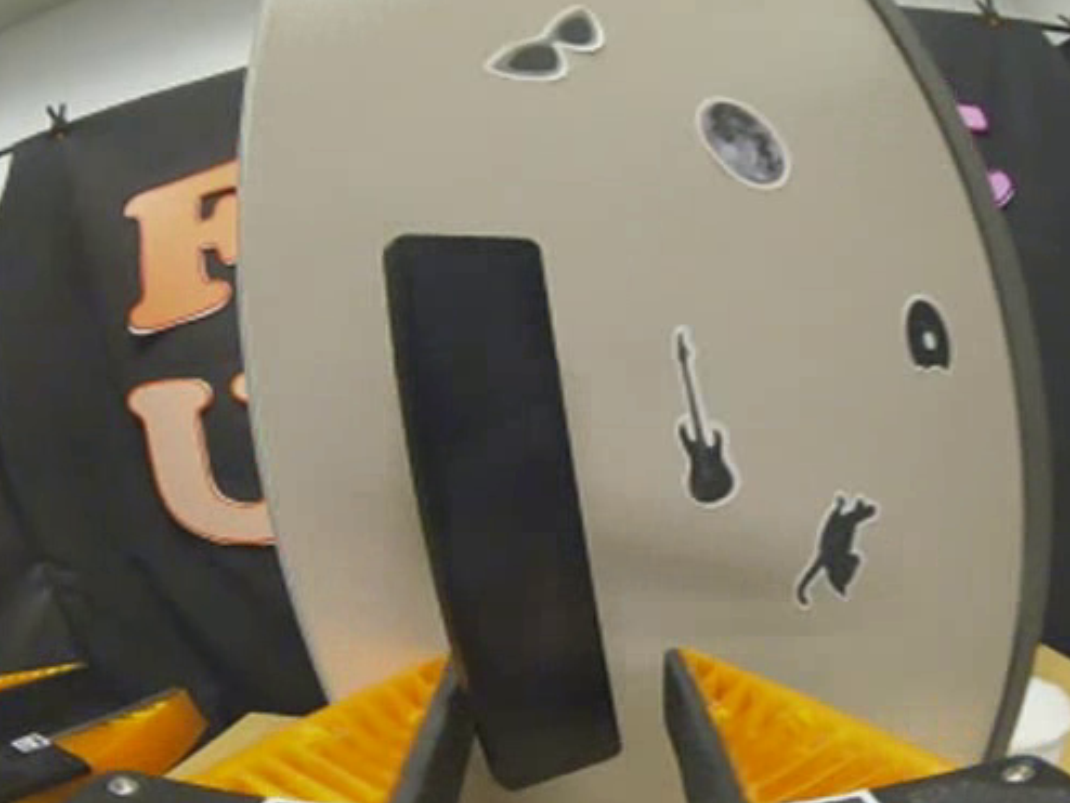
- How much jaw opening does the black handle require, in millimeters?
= 29
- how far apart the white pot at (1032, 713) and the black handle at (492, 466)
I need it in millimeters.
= 342
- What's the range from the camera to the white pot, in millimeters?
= 260
